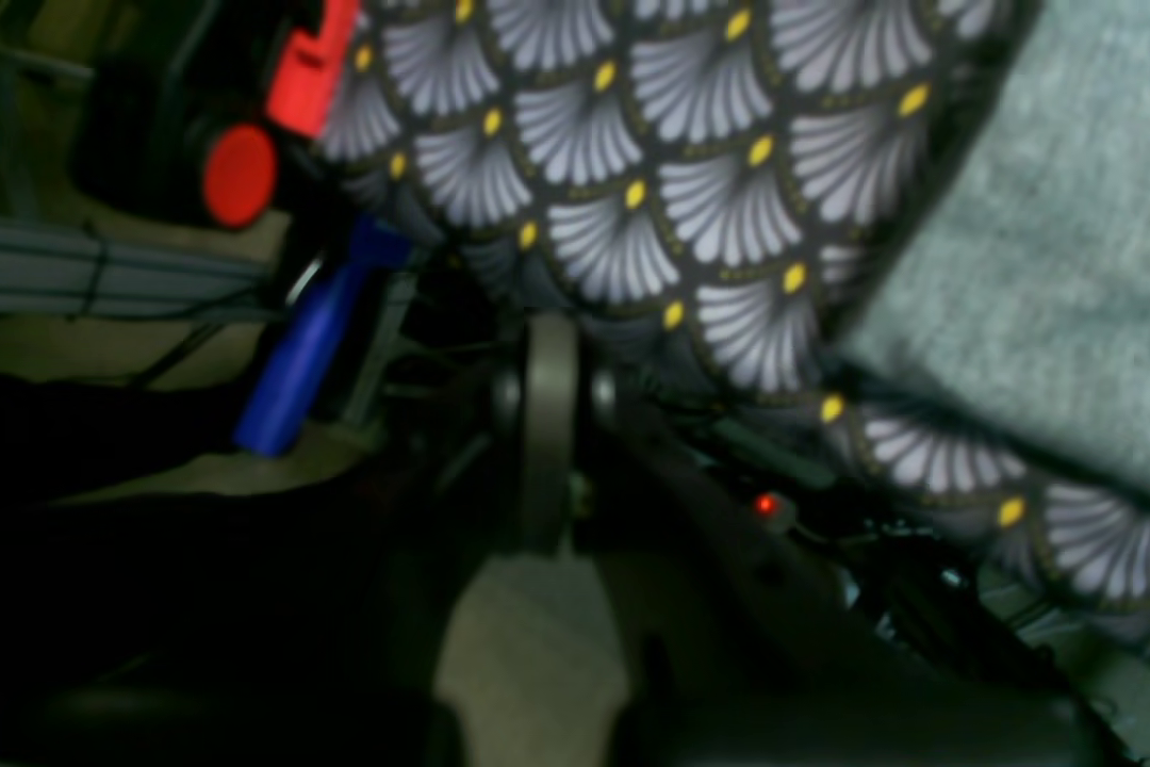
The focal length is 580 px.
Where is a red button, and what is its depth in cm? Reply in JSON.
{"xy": [237, 174], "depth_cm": 13.1}
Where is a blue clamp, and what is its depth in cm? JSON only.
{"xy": [312, 340], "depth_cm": 21.9}
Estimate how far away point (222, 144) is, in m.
0.124
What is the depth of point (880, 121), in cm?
12.0
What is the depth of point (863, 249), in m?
0.123
